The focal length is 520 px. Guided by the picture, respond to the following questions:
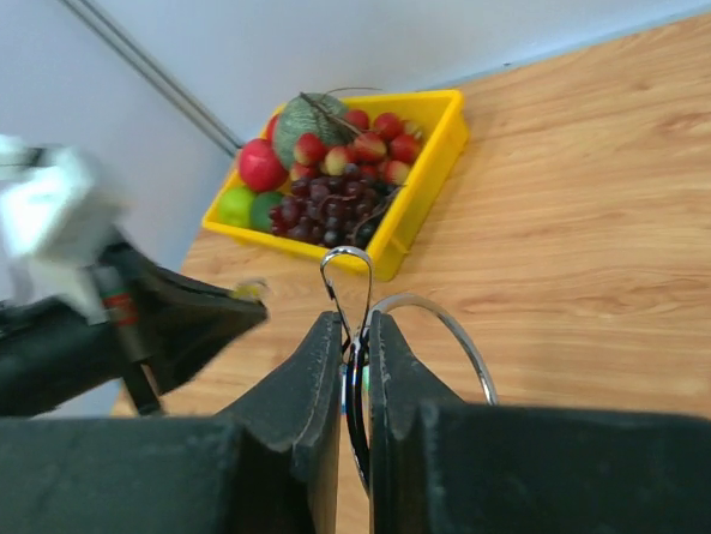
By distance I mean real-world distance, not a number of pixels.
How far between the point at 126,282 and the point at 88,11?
2.509 feet

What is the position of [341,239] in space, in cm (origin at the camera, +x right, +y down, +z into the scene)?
(-1.7, -3.3, 60.8)

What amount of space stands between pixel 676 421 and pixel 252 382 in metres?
0.627

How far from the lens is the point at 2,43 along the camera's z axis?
2.423ft

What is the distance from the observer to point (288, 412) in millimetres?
78

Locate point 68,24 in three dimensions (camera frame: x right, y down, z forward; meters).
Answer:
(-0.458, -0.388, 0.810)

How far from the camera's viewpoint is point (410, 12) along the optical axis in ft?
2.184

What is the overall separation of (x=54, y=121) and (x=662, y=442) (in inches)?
36.57

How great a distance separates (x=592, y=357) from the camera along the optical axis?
1.366ft

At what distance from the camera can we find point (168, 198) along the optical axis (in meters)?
0.927

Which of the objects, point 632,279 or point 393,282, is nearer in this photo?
point 632,279

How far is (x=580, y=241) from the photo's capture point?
476 millimetres

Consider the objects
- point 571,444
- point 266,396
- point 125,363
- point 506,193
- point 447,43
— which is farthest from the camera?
point 447,43

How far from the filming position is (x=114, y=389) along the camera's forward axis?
2.687 feet

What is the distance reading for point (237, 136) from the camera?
1013 millimetres

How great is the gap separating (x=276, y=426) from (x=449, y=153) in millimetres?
570

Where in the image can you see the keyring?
[453,330]

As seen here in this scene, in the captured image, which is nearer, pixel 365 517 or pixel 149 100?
pixel 365 517

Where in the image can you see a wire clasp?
(348, 279)
